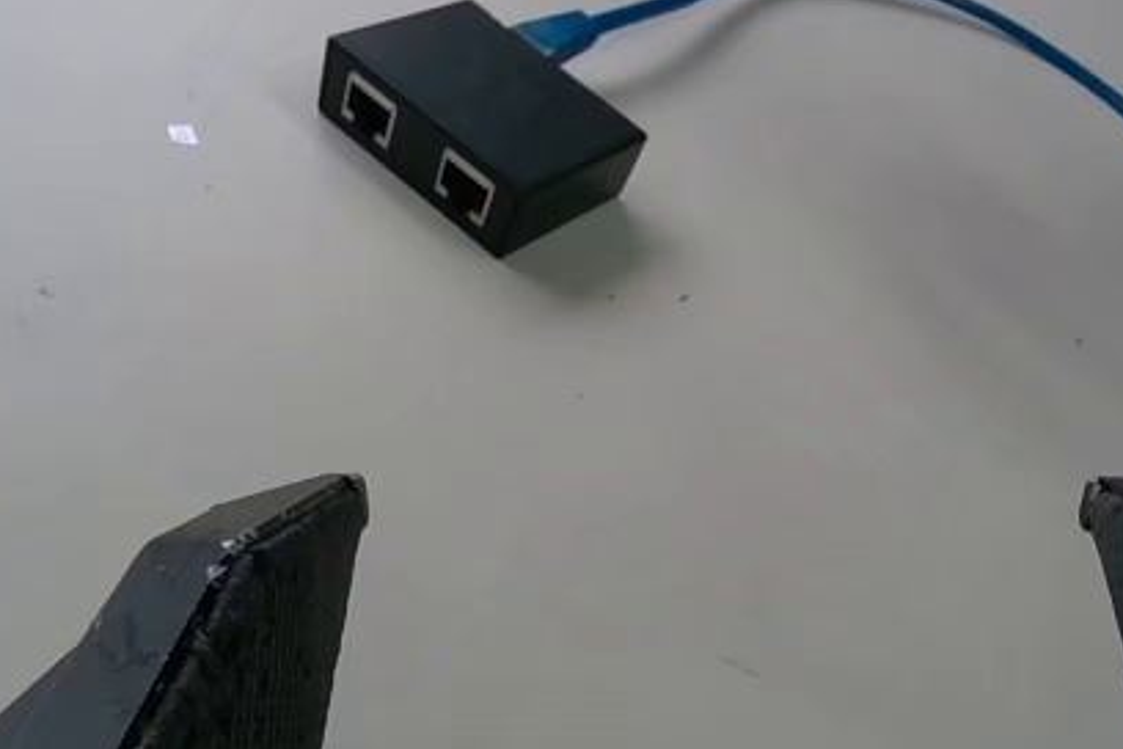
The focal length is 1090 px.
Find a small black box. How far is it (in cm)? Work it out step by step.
Pixel: (472, 117)
Edges: (361, 27), (587, 208)
Apparent span = sqrt((587 - 361)^2 + (208 - 27)^2) = 290 px
Real span ≈ 6.0 cm
Distance from the camera = focal length * real span / apparent span = 1090 * 6.0 / 290 = 22.6 cm
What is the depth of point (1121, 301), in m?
0.301
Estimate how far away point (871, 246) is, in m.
0.274
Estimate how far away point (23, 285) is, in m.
0.171
